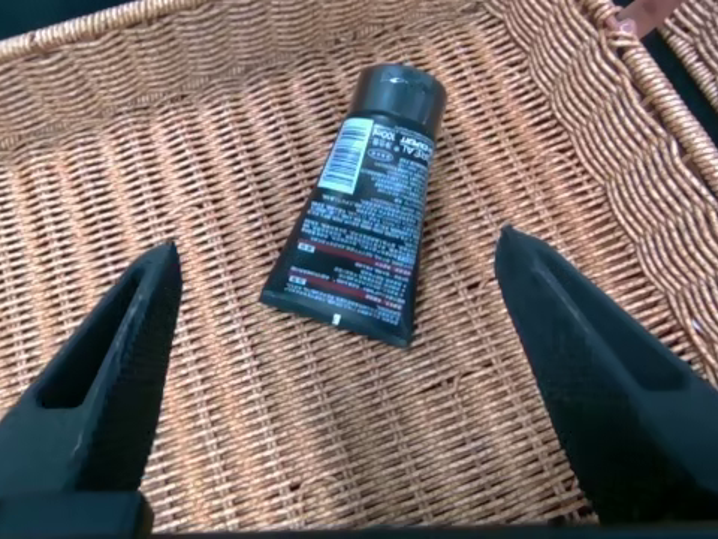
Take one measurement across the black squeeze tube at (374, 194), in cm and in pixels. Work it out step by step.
Actual size ≈ 13.2 cm
Edge pixels: (333, 324), (415, 69)
Apparent size = √((415 - 333)² + (324 - 69)²) = 268 px
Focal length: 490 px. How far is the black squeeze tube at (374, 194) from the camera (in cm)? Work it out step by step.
Depth = focal length × actual size / apparent size = 490 × 13.2 / 268 = 24.1 cm
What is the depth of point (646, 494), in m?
0.073
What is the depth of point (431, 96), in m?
0.237
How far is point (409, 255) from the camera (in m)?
0.235
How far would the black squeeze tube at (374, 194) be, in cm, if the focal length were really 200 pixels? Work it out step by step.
Depth = focal length × actual size / apparent size = 200 × 13.2 / 268 = 9.9 cm
